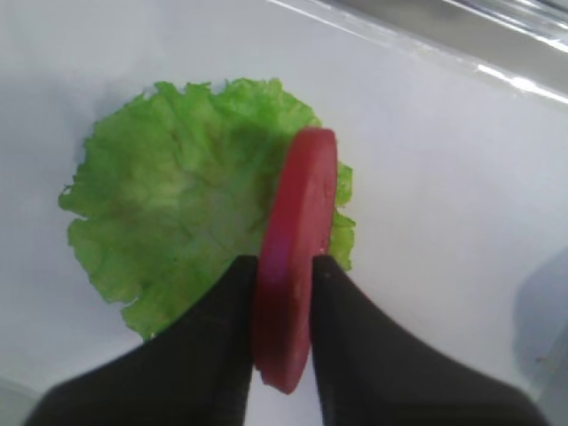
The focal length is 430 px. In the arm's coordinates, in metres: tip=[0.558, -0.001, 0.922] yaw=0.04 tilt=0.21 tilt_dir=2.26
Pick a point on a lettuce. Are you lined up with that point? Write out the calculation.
Lettuce: at (191, 204)
Spot straight below the gripper: (285, 319)
Offset right in the image: about -0.049 m
Offset up in the image: about 0.015 m
Image right, in the arm's axes = (cos(yaw), sin(yaw)) = (cos(0.04), sin(0.04)) = (0.999, 0.040)
Image up, in the arm's axes = (-sin(yaw), cos(yaw)) = (-0.040, 0.999)
Move = offset right * image right + offset up * image up = -0.049 * (0.999, 0.040) + 0.015 * (-0.040, 0.999) = (-0.050, 0.013) m
Goal = tip + move = (0.558, -0.001) + (-0.050, 0.013) = (0.508, 0.012) m
Length of the move = sqrt((-0.050)^2 + 0.013^2) = 0.052 m
Lined up (within 0.02 m)? 0.052 >= 0.02, so no
